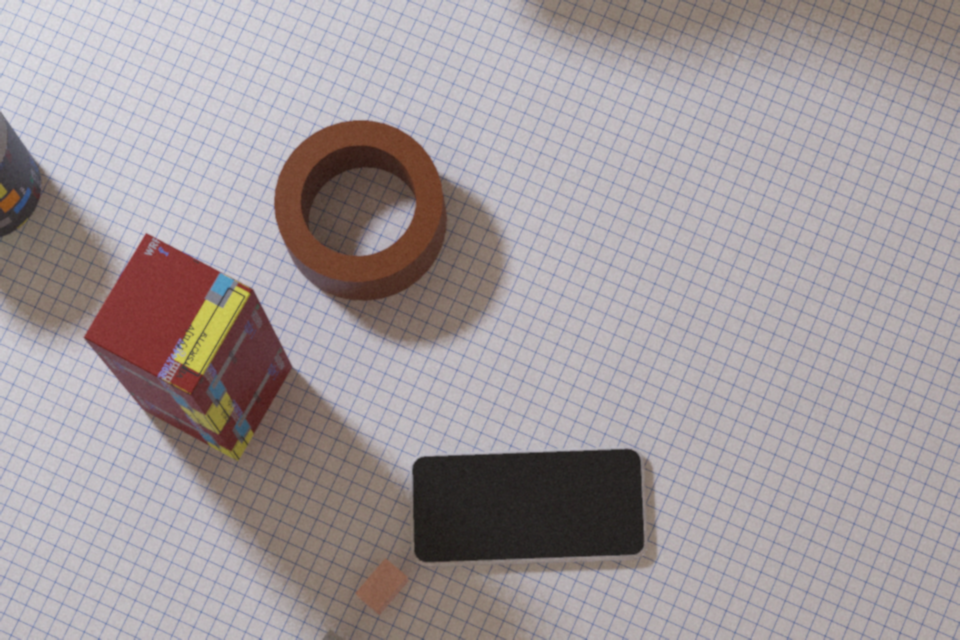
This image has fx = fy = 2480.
- Estimate the camera's range to the box at (190, 346). (in meters)
- 1.45m
- distance camera the phone at (528, 506)
(in meters)
- 1.61m
- What's the camera's distance to the block at (382, 586) in meters?
- 1.59m
- What is the distance between the camera and point (255, 108) in meters?
- 1.70m
- Looking at this photo, what's the depth of point (49, 614) in meters?
- 1.62m
- Judge whether point (511, 276) lies more than 1m away from the camera. (Y/N)
- Y
- Say the depth of point (553, 465). (in meters)
- 1.62m
